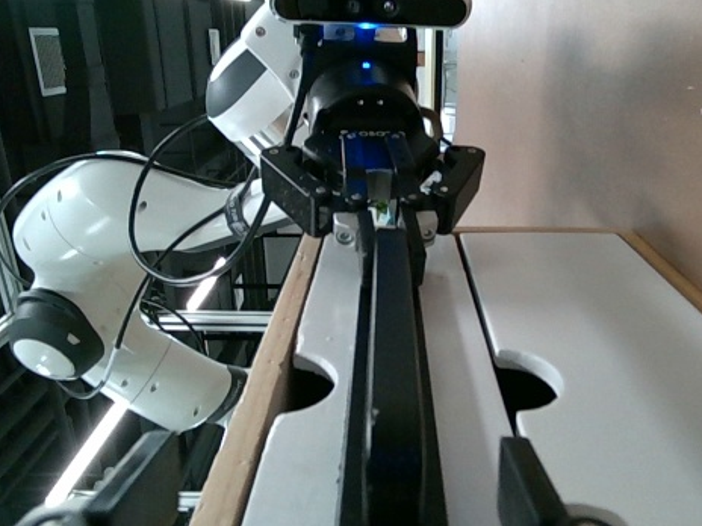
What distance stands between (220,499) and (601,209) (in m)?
0.368

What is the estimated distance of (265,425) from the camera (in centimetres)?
19.8

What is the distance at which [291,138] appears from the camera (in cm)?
36.1

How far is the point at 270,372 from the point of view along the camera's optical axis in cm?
22.4

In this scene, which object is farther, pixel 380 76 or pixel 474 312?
pixel 380 76

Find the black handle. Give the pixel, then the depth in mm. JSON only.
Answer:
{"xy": [392, 372], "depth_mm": 160}

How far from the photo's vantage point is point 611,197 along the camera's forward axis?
0.413m

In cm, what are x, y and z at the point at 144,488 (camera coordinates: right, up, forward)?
(-4.6, -5.1, 13.5)

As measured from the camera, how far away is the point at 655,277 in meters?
0.304

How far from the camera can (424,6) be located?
0.319 m

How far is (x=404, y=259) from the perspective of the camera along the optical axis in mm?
232

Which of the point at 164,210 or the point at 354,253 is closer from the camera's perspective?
the point at 354,253

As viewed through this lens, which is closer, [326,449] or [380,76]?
[326,449]

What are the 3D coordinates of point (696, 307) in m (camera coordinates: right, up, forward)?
(0.177, -0.023, 0.291)

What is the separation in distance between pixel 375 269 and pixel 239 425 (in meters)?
0.074

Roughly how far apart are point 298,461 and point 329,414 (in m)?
0.023

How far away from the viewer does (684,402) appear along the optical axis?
0.673 ft

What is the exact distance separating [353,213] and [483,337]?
0.310 ft
